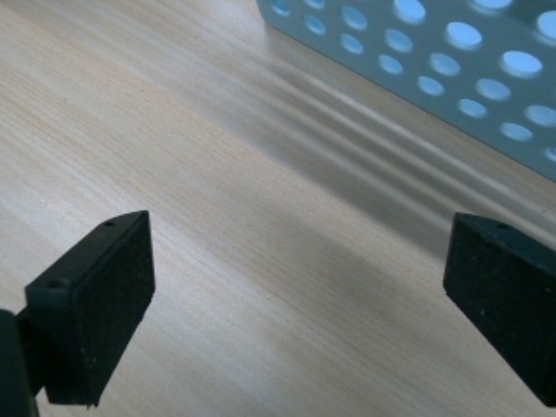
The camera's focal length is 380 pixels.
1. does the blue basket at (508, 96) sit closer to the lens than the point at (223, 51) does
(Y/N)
Y
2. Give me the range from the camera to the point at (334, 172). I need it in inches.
5.9 in
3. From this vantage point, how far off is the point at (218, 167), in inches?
6.1 in
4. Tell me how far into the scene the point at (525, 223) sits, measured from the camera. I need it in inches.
5.5 in
